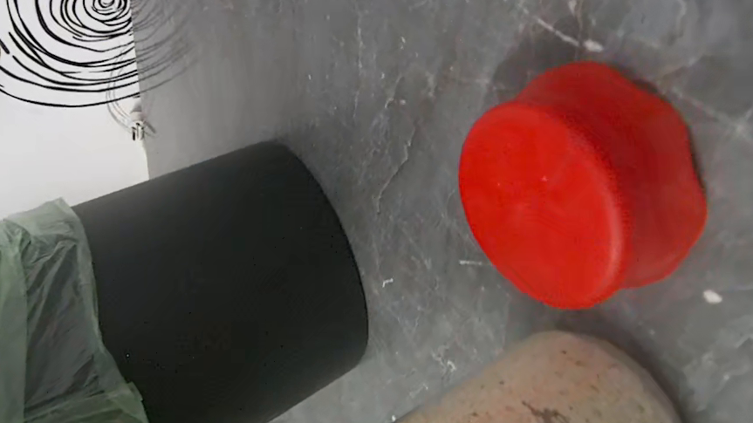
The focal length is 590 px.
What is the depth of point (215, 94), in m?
0.51
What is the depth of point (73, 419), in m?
0.30
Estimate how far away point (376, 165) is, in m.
0.32
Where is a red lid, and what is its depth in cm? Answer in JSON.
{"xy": [579, 182], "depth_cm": 16.3}
